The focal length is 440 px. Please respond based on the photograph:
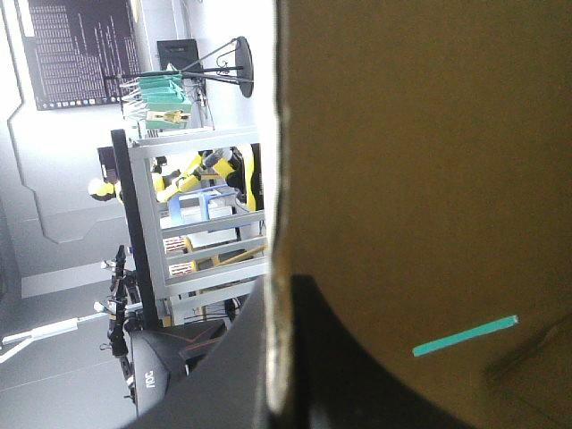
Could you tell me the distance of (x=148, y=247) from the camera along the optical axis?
140.5cm

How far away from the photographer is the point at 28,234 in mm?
3802

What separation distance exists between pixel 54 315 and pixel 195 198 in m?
1.60

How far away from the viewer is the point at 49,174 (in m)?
3.73

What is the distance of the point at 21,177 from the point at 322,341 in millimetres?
4190

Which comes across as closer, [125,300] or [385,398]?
[385,398]

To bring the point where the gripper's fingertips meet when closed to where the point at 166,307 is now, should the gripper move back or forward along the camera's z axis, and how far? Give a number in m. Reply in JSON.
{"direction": "forward", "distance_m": 1.372}

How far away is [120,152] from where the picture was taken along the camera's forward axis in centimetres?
131.9

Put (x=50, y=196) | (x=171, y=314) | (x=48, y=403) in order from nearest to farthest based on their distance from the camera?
(x=171, y=314), (x=48, y=403), (x=50, y=196)

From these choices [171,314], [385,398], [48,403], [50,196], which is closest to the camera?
[385,398]

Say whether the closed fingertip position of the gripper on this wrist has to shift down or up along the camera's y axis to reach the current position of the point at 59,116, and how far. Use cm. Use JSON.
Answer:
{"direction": "up", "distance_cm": 65.3}

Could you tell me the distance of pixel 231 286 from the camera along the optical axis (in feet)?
5.19

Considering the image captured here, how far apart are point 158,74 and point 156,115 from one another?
0.25 m

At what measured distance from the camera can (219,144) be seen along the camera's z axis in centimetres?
153.4

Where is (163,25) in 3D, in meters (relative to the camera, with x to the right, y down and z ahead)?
(-1.024, -1.435, 3.818)

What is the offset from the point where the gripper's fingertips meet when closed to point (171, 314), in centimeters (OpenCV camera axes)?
(-37.5, 37.7, 136.8)

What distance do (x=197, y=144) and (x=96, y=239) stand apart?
288.5 centimetres

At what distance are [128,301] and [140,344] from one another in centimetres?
38.9

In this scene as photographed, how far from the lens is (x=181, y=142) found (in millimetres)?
1478

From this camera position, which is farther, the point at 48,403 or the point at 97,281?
the point at 97,281

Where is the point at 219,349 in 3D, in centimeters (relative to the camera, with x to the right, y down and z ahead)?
(-1.2, 2.9, 8.1)

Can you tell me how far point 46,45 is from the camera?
352.6 cm

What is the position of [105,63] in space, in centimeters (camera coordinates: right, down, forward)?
(-145.8, -107.1, 368.1)

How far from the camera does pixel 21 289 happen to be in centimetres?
384.3

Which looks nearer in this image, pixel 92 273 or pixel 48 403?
pixel 48 403

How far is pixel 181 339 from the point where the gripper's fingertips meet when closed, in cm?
128.4

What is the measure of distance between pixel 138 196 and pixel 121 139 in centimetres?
18.1
